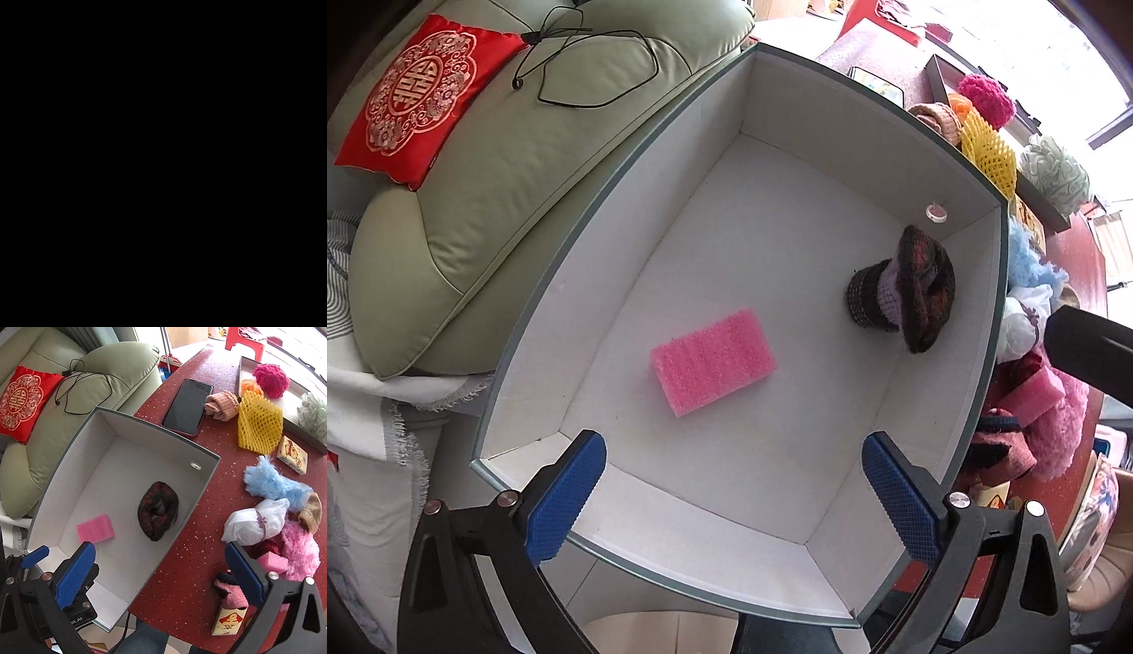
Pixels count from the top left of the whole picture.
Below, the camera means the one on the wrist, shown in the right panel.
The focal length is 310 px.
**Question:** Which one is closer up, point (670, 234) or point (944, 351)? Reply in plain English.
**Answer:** Point (670, 234) and point (944, 351) differ in depth, and the closer of them is point (944, 351).

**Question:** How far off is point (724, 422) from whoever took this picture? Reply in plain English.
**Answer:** The distance from the camera to point (724, 422) is 19.9 centimetres.

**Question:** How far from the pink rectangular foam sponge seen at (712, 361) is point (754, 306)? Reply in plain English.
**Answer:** The distance from point (754, 306) to the pink rectangular foam sponge seen at (712, 361) is 5.2 centimetres.

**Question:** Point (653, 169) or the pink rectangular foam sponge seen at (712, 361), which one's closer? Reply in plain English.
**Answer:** Of point (653, 169) and the pink rectangular foam sponge seen at (712, 361), the one nearer the lens is point (653, 169).

